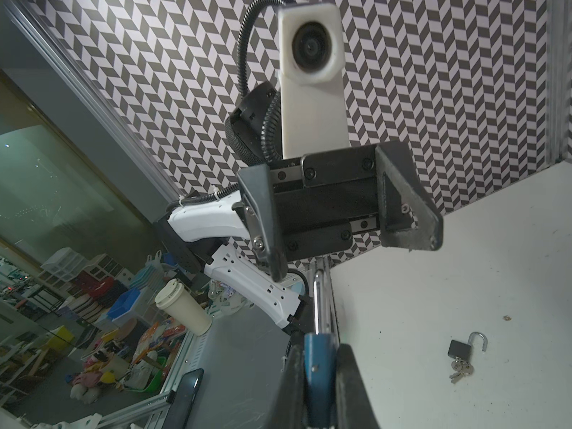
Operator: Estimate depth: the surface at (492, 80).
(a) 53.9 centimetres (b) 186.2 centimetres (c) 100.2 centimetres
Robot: a
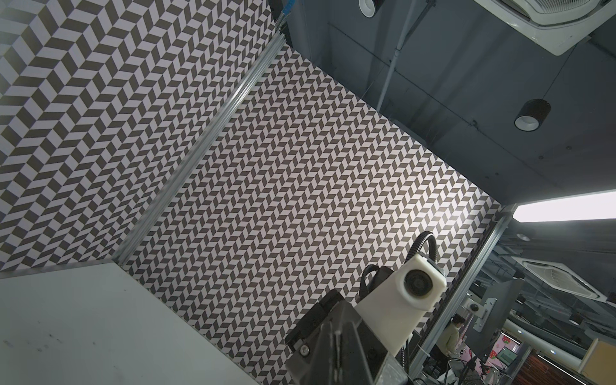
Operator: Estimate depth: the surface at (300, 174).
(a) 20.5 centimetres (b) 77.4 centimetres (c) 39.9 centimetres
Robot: b
